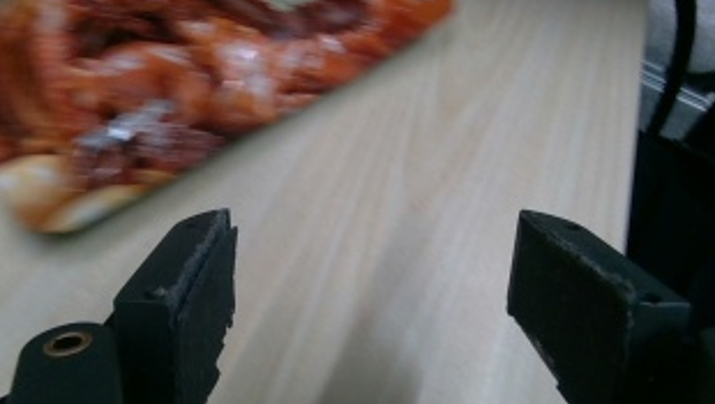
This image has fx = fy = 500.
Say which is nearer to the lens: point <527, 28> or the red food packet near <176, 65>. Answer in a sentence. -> For point <527, 28> versus the red food packet near <176, 65>, closer to the camera is the red food packet near <176, 65>.
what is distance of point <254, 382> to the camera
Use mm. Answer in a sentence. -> The distance between the lens and point <254, 382> is 120 mm.
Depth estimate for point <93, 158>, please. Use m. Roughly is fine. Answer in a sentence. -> Along the camera's viewing axis, point <93, 158> is 0.13 m out.
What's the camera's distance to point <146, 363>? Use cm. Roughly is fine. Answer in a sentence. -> Seen from the camera, point <146, 363> lies at a depth of 7 cm.
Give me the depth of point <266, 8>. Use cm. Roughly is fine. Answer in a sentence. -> From the lens, point <266, 8> is about 17 cm away.
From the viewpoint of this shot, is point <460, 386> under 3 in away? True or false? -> false
